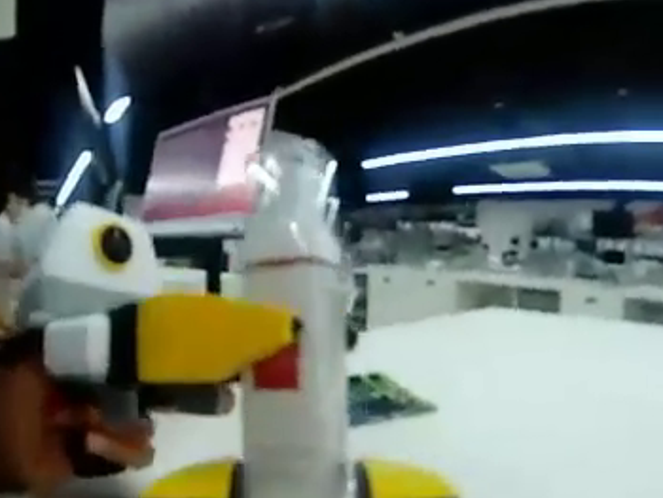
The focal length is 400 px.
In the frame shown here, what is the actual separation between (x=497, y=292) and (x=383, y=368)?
8.884ft

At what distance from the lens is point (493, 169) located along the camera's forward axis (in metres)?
4.913

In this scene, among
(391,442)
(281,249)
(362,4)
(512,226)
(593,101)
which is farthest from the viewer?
(512,226)

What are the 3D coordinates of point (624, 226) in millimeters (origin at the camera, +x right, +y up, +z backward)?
(3596, 388, -3902)

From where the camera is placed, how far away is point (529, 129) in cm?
420.7

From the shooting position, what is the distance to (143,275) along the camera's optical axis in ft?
0.661

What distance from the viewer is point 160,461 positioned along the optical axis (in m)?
0.222

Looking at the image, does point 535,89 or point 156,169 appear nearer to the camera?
point 156,169

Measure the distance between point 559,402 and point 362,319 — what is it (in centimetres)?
304.0

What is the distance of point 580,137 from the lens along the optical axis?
3.869 meters

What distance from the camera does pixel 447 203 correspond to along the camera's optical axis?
5.228m

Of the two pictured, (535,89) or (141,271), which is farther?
(535,89)

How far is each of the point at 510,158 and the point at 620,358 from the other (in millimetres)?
4902

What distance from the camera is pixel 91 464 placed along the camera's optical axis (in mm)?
156

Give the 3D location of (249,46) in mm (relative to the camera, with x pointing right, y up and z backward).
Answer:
(-142, 374, -648)

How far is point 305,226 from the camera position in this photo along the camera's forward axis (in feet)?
0.373

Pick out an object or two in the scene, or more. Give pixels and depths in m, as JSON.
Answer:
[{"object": "pump bottle", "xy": [290, 356], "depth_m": 0.105}]

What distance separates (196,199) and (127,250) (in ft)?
1.859
